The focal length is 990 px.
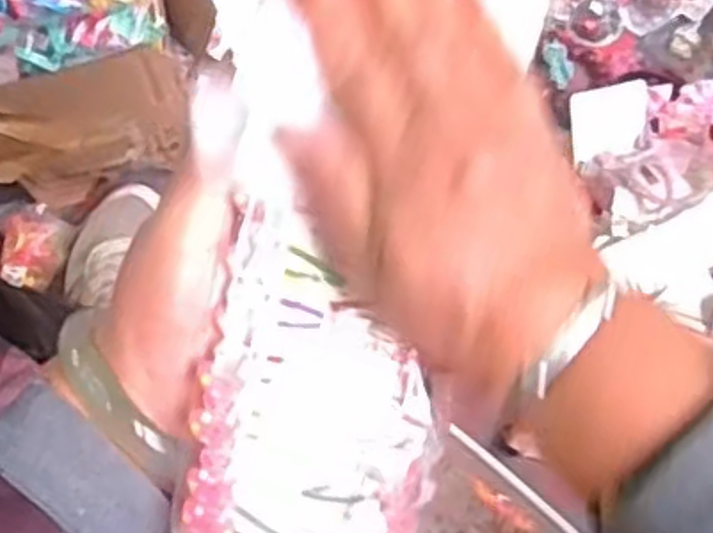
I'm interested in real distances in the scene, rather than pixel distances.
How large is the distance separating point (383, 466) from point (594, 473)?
7.6 centimetres

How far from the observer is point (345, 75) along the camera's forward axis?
311 millimetres

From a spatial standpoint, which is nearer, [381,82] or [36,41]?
[381,82]

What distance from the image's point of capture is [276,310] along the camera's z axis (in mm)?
323

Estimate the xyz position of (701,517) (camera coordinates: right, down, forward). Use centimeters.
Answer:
(9.4, 6.9, 27.5)

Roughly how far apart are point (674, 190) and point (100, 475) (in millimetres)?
612

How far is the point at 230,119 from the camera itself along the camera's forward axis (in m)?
0.30

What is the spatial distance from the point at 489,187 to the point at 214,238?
0.290 feet

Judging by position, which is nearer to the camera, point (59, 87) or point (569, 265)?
point (569, 265)

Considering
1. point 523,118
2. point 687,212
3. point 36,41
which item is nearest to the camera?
point 523,118

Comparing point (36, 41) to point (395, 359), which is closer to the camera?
point (395, 359)

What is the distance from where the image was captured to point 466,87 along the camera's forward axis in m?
0.32

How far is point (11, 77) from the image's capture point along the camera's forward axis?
2.029ft

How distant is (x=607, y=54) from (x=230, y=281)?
69.5 centimetres

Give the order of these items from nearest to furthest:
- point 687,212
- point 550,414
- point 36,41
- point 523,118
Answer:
point 550,414, point 523,118, point 36,41, point 687,212

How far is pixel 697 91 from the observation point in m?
0.87

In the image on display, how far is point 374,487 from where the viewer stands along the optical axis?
0.34 meters

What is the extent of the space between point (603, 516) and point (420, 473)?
2.81 inches

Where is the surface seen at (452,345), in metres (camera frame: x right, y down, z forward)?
(0.030, 0.024, 0.308)

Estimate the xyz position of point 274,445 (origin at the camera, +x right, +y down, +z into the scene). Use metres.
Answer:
(-0.027, 0.059, 0.325)

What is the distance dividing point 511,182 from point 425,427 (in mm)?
91

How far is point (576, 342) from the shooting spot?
30.4 centimetres

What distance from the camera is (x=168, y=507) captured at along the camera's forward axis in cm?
32.9
